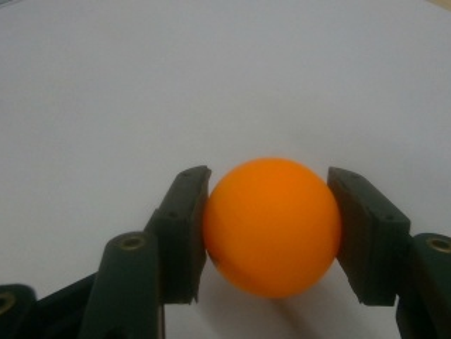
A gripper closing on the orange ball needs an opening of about 1.4 in.
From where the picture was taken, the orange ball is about 2.8 in away.
